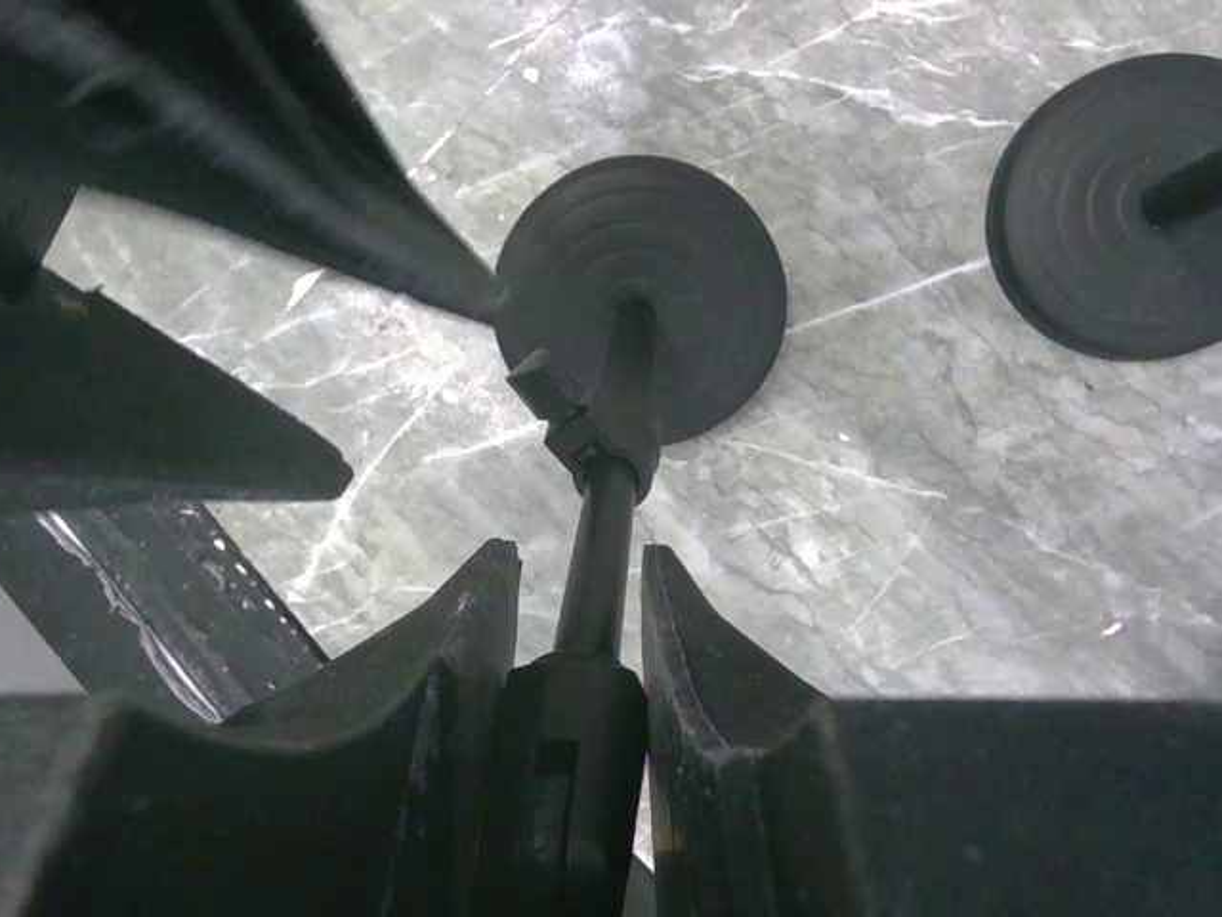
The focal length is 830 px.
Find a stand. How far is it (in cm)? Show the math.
Position in the image: (1165, 170)
Endpoints: (1191, 56), (1207, 344)
Apparent size = sqrt((1207 - 1191)**2 + (344 - 56)**2) = 288 px
Actual size ~ 10.2 cm
Distance from the camera = focal length * actual size / apparent size = 830 * 10.2 / 288 = 29.4 cm
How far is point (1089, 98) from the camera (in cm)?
29.9
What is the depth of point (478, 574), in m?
0.122
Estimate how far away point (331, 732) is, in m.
0.061
